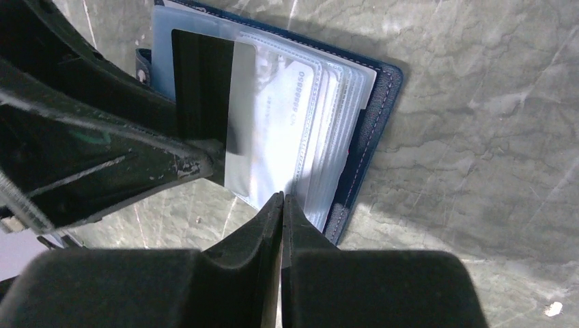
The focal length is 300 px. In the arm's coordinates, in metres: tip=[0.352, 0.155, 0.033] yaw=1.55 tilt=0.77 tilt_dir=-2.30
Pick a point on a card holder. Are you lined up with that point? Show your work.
Card holder: pixel (373, 116)
Going straight down, the gripper lands at: (309, 183)
Gap right in the image ≈ 0.034 m
Gap up in the image ≈ 0.044 m
Image right, in the arm's axes = (cos(yaw), sin(yaw)) = (cos(1.55), sin(1.55)) = (0.021, 1.000)
Image up, in the arm's axes = (-sin(yaw), cos(yaw)) = (-1.000, 0.021)
Move = gap right · image right + gap up · image up = 0.034 · (0.021, 1.000) + 0.044 · (-1.000, 0.021) = (-0.043, 0.035) m
New position = tip + move = (0.352, 0.155) + (-0.043, 0.035) = (0.309, 0.190) m
Length of the move = √((-0.043)² + 0.035²) = 0.055 m
Lined up (within 0.02 m)? 0.055 ≥ 0.02, so no
